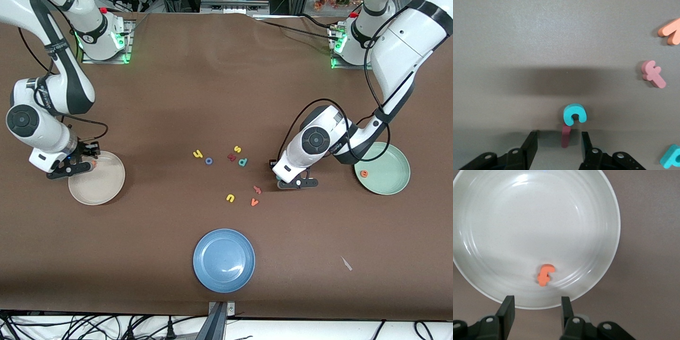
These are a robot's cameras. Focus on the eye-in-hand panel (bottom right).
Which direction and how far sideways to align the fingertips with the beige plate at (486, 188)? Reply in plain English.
Estimate: 6.1cm left.
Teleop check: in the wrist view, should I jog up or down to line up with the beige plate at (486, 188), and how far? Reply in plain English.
Nudge it 11.7cm up.
